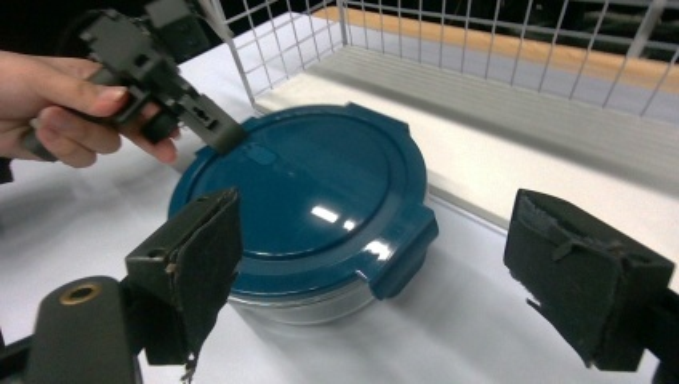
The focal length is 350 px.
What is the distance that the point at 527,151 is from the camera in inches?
10.42

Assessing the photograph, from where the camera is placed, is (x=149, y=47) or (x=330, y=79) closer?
(x=149, y=47)

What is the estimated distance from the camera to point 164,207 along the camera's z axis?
0.297 meters

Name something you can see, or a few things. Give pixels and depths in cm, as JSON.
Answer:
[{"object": "teal clip-on lid", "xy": [309, 188], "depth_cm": 19.0}]

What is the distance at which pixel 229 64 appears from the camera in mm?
483

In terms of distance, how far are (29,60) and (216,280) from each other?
25.6 centimetres

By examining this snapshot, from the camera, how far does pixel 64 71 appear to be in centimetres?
23.7

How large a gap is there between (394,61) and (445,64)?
0.190 ft

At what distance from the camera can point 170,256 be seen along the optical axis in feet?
0.212

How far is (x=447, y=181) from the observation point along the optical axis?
0.838 feet

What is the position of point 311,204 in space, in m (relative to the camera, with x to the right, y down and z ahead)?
(-0.014, 0.006, 0.181)

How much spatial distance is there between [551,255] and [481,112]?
25.4cm

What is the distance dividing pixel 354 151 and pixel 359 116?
0.113ft

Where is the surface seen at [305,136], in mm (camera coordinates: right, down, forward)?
(-22, -35, 223)

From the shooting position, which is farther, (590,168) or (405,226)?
(590,168)

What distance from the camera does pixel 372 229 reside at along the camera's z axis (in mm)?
166

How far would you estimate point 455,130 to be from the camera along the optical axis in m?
0.294

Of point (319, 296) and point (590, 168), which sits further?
point (590, 168)
